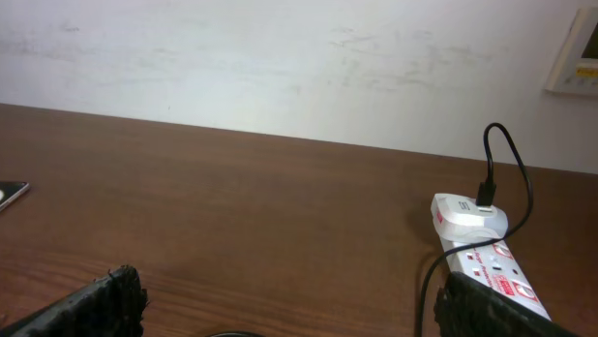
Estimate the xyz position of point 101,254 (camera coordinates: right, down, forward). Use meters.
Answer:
(-0.210, 0.091, 0.327)

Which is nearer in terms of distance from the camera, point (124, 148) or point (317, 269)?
point (317, 269)

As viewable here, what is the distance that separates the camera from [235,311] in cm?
27.9

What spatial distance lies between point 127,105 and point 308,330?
0.61m

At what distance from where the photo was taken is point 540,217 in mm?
442

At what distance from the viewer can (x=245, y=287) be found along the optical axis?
30.3cm

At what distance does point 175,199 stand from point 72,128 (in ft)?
1.20

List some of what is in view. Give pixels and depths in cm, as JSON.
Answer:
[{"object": "wall panel", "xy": [580, 48], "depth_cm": 49.0}, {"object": "socket", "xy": [500, 272], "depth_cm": 30.7}]

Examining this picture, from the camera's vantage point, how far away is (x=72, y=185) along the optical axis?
0.44m

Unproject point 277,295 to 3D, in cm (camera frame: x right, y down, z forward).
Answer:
(-2.1, 12.1, 29.7)

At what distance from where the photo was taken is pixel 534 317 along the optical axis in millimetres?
66

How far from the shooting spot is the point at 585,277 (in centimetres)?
34.7

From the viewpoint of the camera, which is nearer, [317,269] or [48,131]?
[317,269]

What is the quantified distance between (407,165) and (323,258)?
0.950 feet

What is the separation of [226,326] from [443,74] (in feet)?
1.67

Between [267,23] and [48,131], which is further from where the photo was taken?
[48,131]

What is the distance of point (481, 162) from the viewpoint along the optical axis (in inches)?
23.28

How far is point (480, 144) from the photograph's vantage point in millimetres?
586
